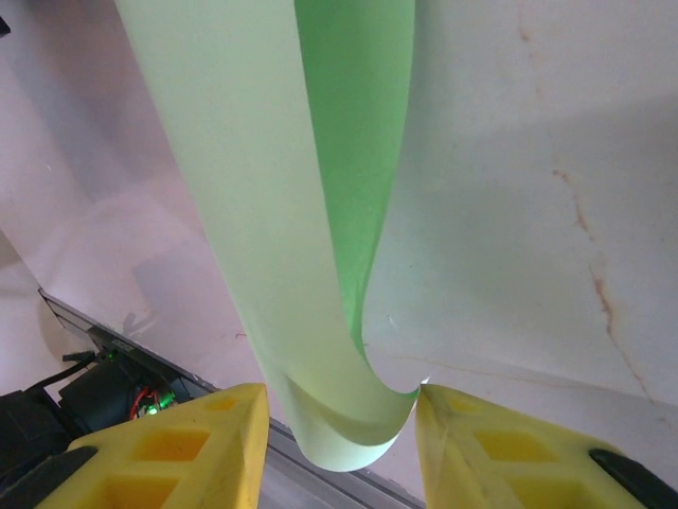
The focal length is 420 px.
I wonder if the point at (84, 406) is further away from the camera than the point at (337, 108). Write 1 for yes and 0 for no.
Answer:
1
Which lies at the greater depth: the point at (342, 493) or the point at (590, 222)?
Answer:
The point at (342, 493)
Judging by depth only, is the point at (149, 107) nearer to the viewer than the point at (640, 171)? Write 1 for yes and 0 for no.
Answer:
0
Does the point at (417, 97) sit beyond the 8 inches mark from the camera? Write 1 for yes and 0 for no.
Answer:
0
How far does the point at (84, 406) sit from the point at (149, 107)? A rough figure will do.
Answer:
Approximately 13 inches
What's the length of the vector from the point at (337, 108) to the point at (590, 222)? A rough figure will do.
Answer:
Approximately 2 inches
